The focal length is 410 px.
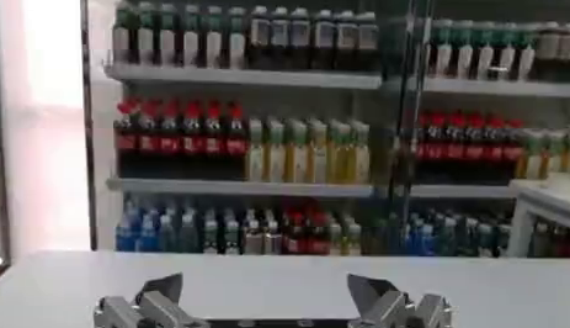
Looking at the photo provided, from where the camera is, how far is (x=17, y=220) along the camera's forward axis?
188.4 centimetres

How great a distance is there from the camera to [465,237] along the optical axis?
4.988ft

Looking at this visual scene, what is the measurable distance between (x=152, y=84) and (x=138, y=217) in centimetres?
53.6

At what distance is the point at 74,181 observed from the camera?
189.6 centimetres

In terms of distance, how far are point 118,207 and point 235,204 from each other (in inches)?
17.49

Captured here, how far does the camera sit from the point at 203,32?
4.314ft

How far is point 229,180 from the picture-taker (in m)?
1.331

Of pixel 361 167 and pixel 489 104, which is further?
pixel 489 104

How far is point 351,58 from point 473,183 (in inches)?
23.81

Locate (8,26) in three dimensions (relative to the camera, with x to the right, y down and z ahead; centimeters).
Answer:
(-124.5, -62.0, 172.5)

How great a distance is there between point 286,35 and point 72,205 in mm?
1353

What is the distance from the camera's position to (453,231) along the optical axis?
1.491 metres

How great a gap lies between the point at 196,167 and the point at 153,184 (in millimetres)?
158

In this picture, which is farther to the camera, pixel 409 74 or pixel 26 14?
pixel 26 14

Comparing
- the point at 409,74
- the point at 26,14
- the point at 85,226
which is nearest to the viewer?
the point at 409,74

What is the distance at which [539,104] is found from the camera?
1882 millimetres

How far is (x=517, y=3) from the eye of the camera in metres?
1.658

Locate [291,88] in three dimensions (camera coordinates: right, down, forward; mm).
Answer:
(20, -305, 1675)

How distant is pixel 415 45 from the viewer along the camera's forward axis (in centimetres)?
126.4

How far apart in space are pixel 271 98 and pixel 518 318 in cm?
129.7

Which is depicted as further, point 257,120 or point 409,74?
point 257,120

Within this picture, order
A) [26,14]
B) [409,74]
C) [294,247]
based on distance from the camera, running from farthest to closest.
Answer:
[26,14]
[294,247]
[409,74]

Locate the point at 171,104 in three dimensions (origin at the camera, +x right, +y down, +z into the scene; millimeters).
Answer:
(-393, -206, 1382)
